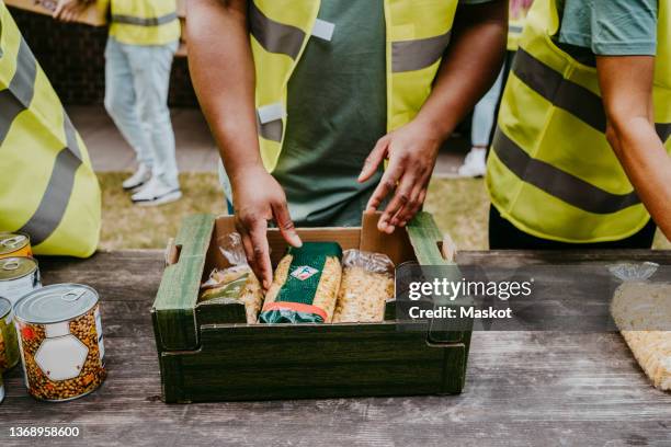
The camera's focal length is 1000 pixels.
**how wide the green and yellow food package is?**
About 0.09 meters across.

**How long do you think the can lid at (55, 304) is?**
It's about 0.10 meters long.

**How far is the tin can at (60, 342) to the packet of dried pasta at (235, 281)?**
I get 0.23 meters.

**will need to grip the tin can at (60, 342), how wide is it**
It measures about 0.10 meters.

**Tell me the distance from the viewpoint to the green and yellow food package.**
About 1.26 meters.

